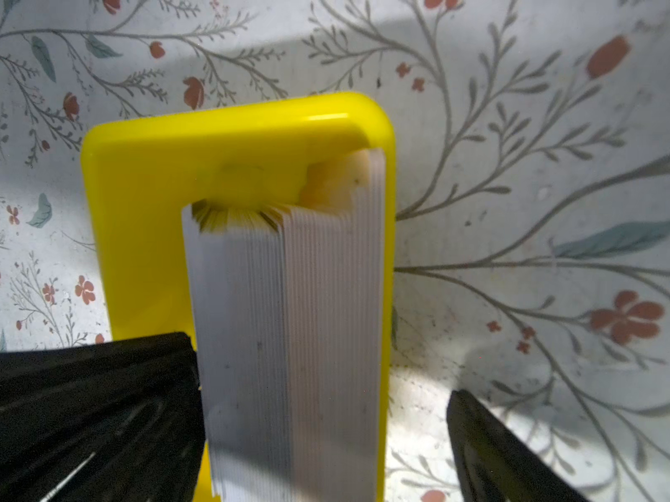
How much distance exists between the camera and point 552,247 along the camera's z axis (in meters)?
0.09

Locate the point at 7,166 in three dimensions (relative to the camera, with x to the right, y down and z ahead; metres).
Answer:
(-0.196, -0.047, 0.163)

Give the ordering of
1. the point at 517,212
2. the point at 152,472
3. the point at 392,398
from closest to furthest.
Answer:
the point at 152,472 → the point at 517,212 → the point at 392,398

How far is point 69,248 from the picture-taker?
159mm

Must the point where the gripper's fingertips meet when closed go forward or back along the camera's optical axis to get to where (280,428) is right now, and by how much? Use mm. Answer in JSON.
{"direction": "back", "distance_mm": 20}

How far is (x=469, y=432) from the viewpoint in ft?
0.28

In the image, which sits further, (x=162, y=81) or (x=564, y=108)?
(x=162, y=81)

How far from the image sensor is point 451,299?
0.10 m

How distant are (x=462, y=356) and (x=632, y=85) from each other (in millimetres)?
87

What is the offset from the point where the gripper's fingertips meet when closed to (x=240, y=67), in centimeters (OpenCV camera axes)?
(-3.4, -11.5, 1.1)

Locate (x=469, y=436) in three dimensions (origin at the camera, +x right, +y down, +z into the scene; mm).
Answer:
(41, 52, 87)

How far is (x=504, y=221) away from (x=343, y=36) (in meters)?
0.08

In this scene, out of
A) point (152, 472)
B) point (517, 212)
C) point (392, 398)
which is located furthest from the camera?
point (392, 398)

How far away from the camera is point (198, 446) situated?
8.7cm

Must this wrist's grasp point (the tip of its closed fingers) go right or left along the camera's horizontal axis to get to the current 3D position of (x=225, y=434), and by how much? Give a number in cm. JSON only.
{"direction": "left", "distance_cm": 2.9}

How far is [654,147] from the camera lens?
75mm

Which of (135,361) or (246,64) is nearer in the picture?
(135,361)

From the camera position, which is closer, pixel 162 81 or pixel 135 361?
pixel 135 361

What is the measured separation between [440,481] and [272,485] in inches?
2.87

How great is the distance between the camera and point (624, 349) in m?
0.09

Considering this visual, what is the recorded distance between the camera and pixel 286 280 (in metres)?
0.07

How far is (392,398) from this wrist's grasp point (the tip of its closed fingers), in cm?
3.2

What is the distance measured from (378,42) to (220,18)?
0.06 metres

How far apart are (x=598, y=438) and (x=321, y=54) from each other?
0.15m

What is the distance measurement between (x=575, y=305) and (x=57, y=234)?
0.813 feet

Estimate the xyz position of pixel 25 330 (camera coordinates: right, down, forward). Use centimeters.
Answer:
(-21.5, 5.2, 19.2)

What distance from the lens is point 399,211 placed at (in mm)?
98
